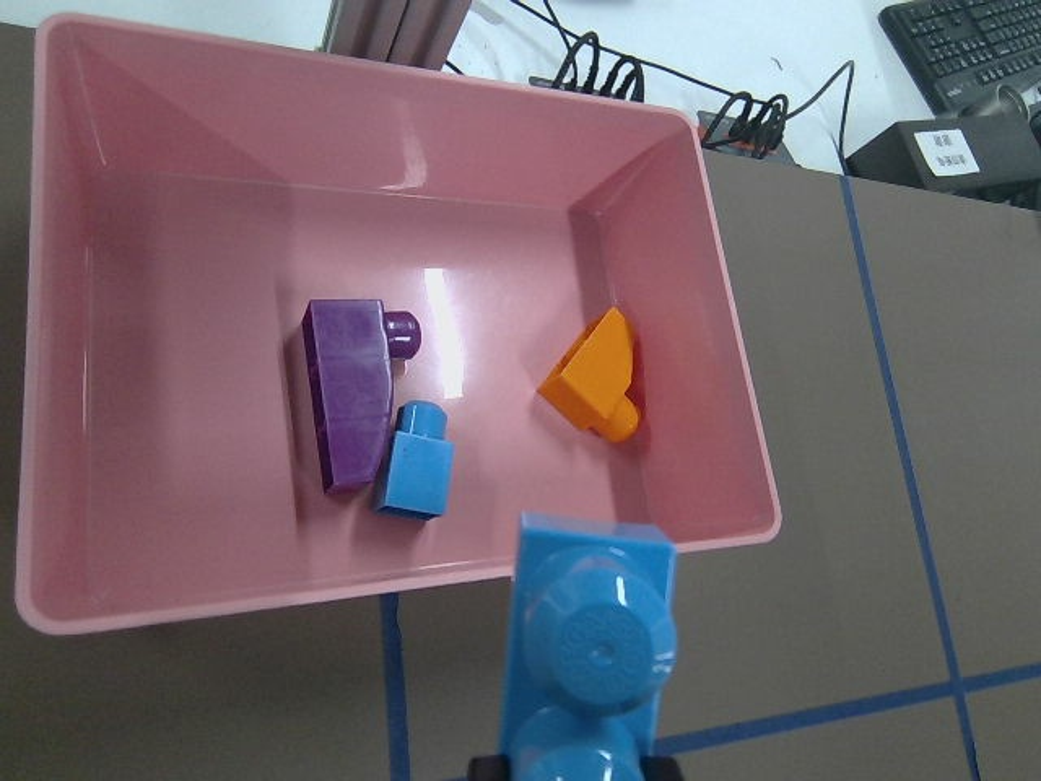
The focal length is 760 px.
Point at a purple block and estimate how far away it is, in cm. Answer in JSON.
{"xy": [352, 340], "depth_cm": 38.5}
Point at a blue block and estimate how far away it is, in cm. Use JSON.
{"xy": [591, 651], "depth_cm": 13.9}
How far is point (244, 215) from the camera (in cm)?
41.4
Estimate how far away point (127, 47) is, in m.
0.323
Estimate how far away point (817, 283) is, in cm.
58.3
